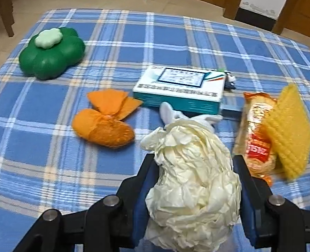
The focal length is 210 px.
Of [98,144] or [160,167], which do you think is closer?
[160,167]

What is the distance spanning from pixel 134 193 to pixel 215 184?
0.115 feet

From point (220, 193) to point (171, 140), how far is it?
0.035 metres

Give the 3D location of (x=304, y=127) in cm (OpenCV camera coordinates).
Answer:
(15.8, 0.5, 18.8)

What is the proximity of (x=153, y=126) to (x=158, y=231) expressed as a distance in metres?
0.132

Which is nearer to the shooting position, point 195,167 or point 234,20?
point 195,167

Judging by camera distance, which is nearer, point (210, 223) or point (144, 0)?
point (210, 223)

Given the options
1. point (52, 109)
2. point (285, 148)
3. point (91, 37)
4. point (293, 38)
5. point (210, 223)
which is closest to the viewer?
point (210, 223)

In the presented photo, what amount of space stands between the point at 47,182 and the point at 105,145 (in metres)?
0.067

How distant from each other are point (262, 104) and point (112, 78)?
172mm

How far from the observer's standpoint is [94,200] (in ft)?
0.561

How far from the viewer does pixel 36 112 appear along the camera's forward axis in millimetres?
214

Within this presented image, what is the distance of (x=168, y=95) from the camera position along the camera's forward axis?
0.204m

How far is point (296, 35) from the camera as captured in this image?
158.7 centimetres

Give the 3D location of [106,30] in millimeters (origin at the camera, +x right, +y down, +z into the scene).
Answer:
(-83, -149, 314)

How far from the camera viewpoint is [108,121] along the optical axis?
7.53 inches

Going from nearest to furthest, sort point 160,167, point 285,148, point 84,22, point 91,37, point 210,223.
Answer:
1. point 210,223
2. point 160,167
3. point 285,148
4. point 91,37
5. point 84,22

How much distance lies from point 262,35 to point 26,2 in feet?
7.029

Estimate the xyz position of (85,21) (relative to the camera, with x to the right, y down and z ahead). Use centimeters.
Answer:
(-12.6, -17.2, 32.5)

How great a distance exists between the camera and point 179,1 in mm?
1636

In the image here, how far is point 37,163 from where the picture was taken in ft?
0.600

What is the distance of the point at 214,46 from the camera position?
312 mm

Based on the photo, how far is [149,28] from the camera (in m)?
0.324
